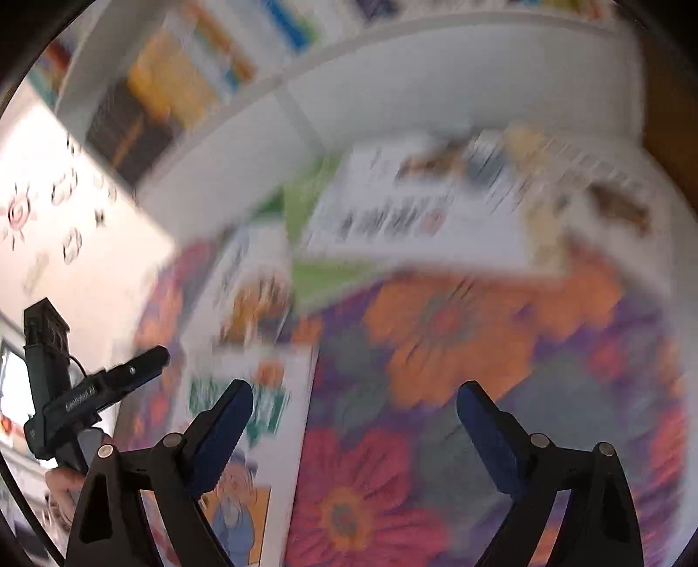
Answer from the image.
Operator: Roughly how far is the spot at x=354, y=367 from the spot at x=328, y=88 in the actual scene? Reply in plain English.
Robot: approx 0.337 m
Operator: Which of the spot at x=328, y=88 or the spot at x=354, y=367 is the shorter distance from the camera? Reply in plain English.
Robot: The spot at x=354, y=367 is closer to the camera.
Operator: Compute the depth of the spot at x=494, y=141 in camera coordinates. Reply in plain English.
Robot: 0.192 m.
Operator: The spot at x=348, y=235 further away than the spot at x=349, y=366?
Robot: yes
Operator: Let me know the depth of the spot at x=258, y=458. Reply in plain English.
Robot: It's about 0.166 m away.
